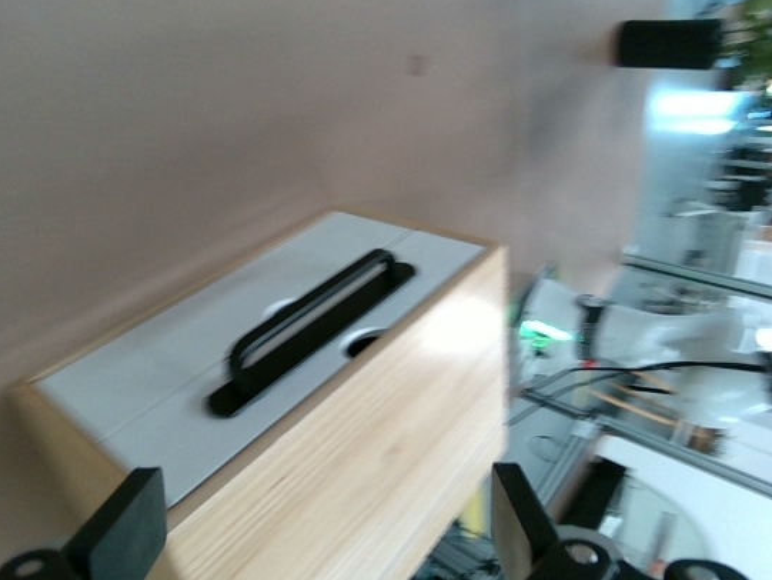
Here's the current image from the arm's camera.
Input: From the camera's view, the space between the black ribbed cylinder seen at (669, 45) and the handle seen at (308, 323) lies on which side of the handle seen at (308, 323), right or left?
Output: right
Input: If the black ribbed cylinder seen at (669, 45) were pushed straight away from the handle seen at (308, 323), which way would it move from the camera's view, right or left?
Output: right
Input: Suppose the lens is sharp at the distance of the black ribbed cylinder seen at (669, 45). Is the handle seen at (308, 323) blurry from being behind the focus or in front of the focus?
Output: in front of the focus
